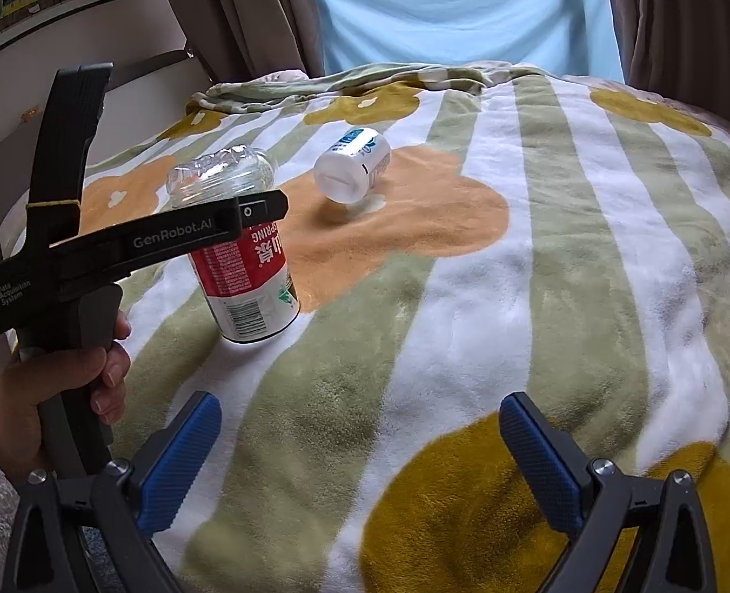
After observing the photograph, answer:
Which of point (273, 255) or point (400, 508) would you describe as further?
point (273, 255)

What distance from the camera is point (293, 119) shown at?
63.0 centimetres

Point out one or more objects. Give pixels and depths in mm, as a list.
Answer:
- cup (244, 278): 192 mm
- blanket (466, 311): 192 mm

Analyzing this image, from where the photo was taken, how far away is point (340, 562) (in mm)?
115

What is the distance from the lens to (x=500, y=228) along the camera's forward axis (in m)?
0.246

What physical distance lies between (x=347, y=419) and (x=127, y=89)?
4.270 ft

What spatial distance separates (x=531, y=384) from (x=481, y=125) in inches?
16.54

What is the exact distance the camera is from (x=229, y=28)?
0.896 m

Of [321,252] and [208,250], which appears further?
[321,252]

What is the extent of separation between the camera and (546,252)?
0.213 m

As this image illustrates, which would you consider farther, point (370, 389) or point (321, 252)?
point (321, 252)

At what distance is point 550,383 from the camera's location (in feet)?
0.465

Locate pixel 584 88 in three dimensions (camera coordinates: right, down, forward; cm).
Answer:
(40.4, -37.9, 41.6)

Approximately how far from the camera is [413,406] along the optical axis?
0.157 metres

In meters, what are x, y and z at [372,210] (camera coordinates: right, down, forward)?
(0.007, -0.084, 0.318)

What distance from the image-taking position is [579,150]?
0.326m

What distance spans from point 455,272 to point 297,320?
113 millimetres

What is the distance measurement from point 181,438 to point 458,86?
72.4cm
